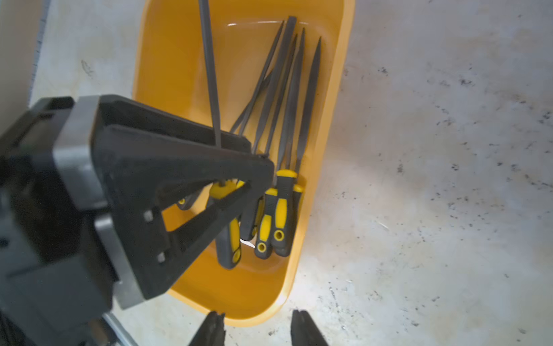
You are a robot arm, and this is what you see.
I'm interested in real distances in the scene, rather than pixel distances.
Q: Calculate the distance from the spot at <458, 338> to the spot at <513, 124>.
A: 147 mm
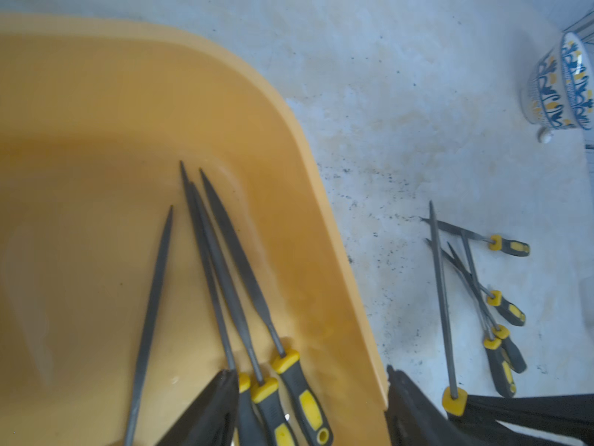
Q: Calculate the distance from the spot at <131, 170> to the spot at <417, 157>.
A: 236 mm
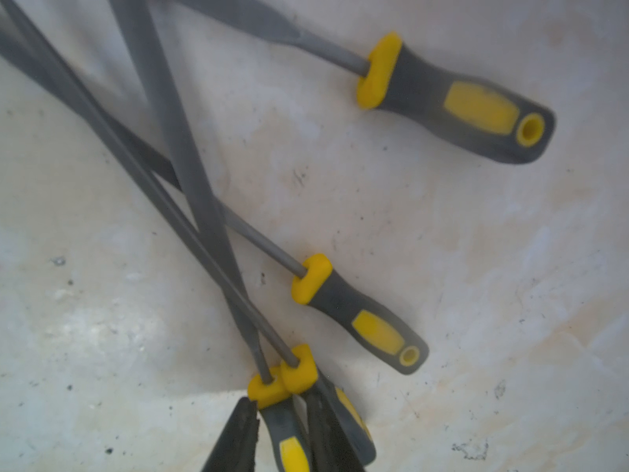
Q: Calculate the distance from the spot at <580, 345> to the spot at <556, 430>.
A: 57 mm
